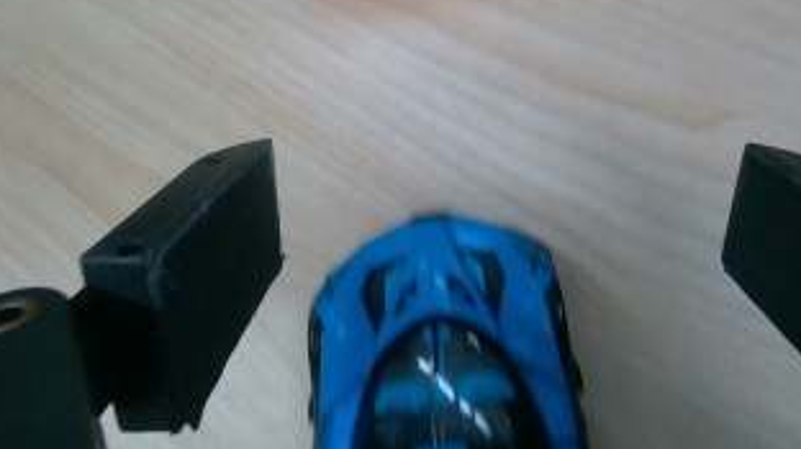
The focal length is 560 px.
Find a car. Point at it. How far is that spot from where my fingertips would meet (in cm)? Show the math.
Where the fingertips would meet: pixel (489, 178), depth ≈ 11.2 cm
Car: pixel (447, 375), depth ≈ 12.5 cm
Ahead = object depth − fingertip depth = 12.5 − 11.2 = 1.3 cm
Right of the fingertips ≈ -0.8 cm
Down from the fingertips ≈ 4.5 cm
Total distance = √(ahead² + right² + down²) = √(1.3² + (-0.8)² + 4.5²) = 4.8 cm
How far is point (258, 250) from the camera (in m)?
0.090
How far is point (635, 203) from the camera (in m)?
0.172
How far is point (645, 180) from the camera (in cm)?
17.5
